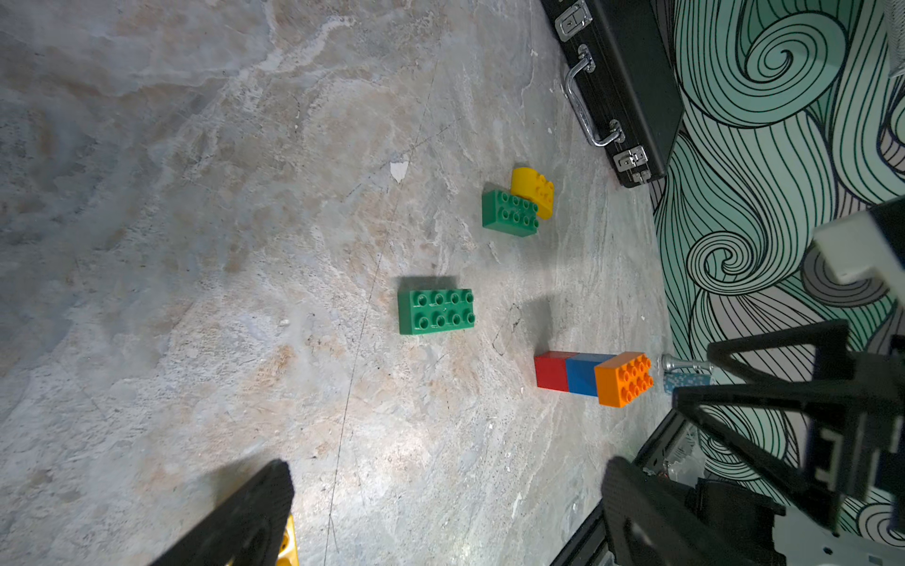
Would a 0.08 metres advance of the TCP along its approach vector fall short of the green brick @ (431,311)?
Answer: yes
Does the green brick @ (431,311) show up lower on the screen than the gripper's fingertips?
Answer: no
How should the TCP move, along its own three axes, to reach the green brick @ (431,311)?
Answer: 0.012 metres to the left / 0.041 metres down / 0.155 metres forward
